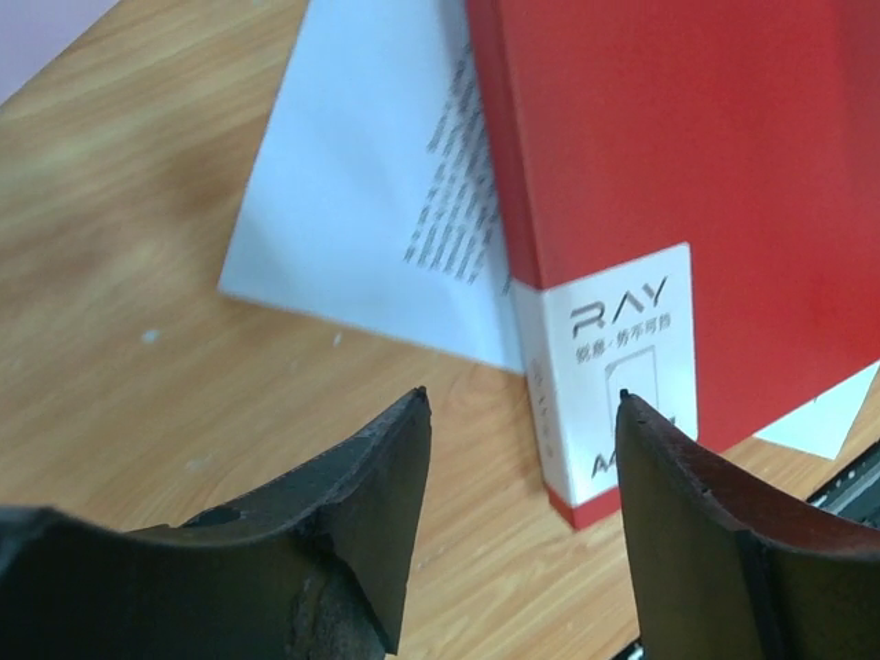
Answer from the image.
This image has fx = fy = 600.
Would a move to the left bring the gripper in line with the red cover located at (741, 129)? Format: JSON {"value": false}
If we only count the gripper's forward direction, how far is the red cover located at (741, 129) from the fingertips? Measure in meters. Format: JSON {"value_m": 0.097}
